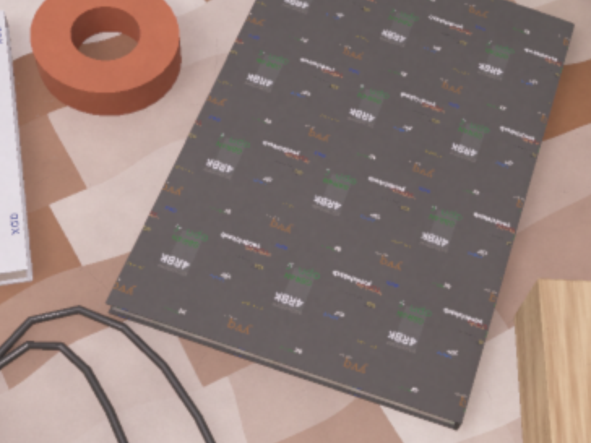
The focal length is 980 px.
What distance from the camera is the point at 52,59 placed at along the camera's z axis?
472mm

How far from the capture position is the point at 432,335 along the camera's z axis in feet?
1.390

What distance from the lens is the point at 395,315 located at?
1.401ft

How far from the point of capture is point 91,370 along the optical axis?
41.8cm

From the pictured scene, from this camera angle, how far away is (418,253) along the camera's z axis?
1.451ft

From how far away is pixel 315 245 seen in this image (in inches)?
17.39

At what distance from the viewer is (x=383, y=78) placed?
19.20 inches

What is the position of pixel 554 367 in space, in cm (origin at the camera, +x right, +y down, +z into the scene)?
(10.4, 5.9, 38.3)

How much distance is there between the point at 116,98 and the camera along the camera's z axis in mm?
469

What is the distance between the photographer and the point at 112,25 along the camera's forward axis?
500 millimetres
